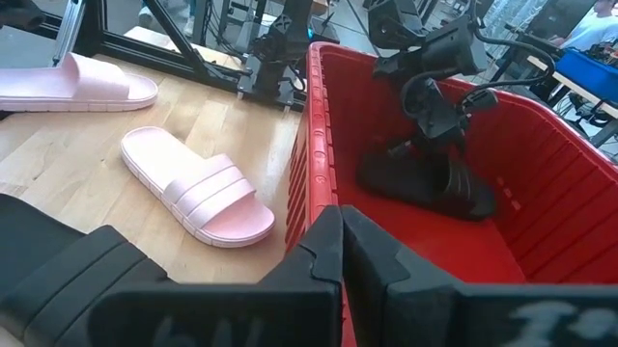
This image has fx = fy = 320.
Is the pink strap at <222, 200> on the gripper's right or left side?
left
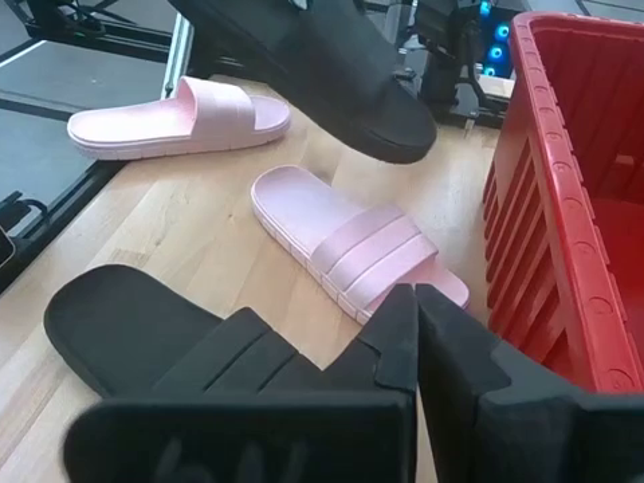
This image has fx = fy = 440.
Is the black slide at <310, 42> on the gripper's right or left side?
left
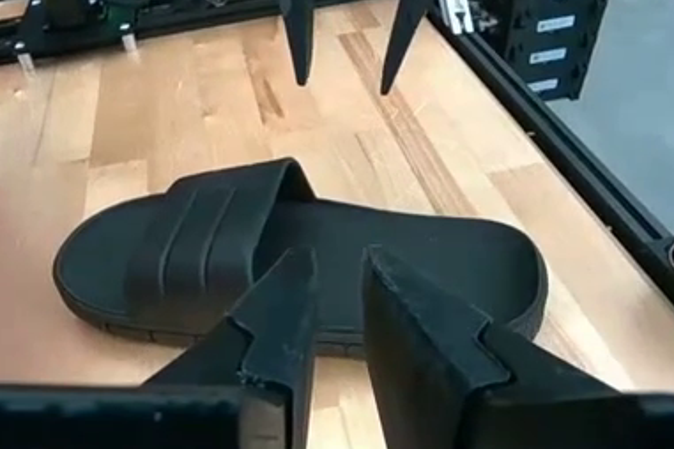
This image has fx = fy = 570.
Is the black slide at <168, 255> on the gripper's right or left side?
left
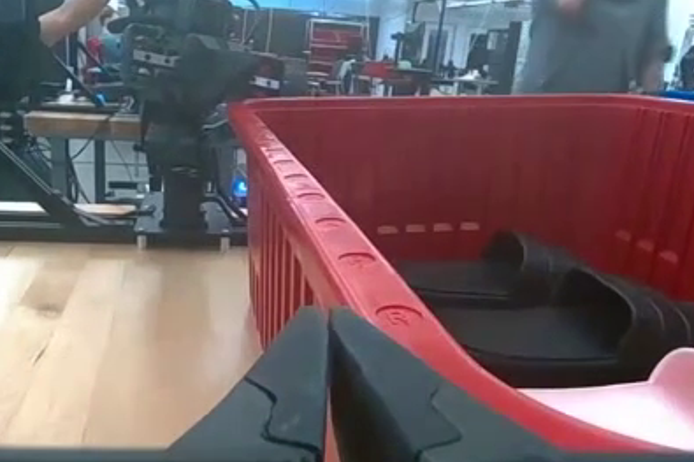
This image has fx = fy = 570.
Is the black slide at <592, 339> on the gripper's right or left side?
right
